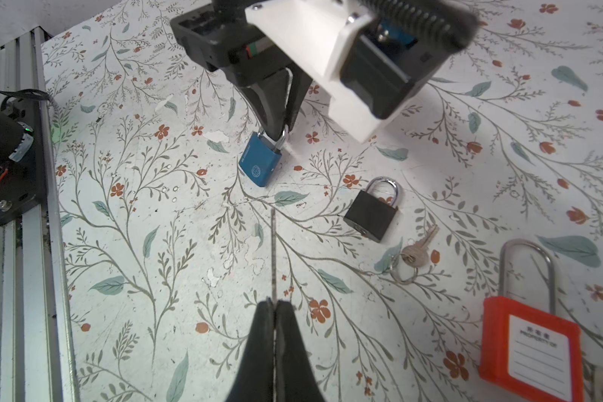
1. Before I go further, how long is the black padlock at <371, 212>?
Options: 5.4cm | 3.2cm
5.4cm
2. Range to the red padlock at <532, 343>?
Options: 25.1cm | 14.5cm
14.5cm
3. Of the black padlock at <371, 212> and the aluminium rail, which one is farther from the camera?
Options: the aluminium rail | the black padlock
the aluminium rail
